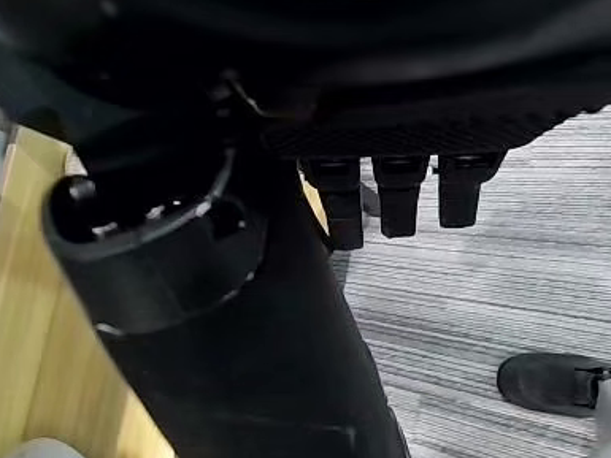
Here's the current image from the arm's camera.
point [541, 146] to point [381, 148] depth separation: 522 millimetres
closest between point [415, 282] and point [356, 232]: Point [356, 232]
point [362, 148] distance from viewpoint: 73 millimetres
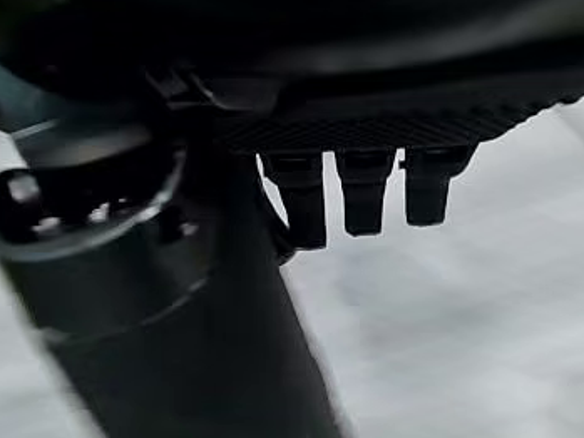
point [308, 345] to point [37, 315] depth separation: 22 millimetres
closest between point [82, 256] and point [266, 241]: Point [82, 256]
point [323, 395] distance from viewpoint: 90 millimetres
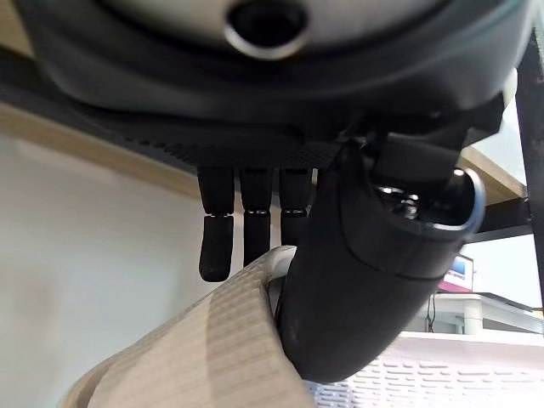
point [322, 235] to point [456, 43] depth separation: 21 millimetres
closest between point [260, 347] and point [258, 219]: Point [260, 347]
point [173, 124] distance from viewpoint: 58 millimetres
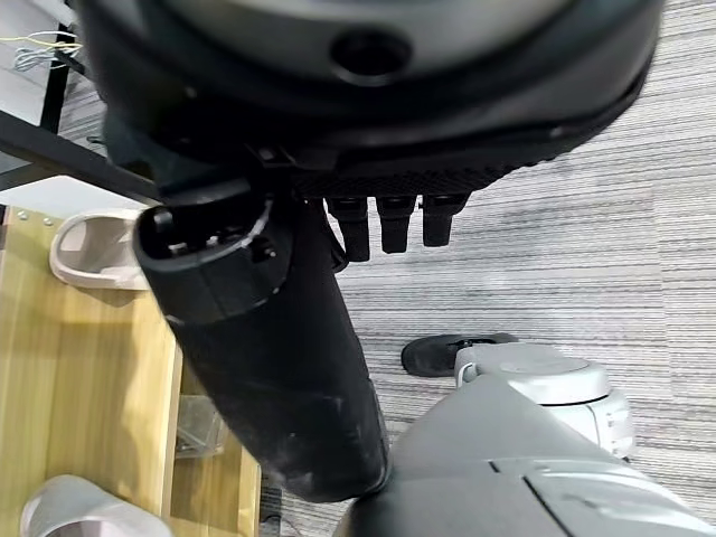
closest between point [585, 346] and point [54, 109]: Point [585, 346]
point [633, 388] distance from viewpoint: 504 millimetres
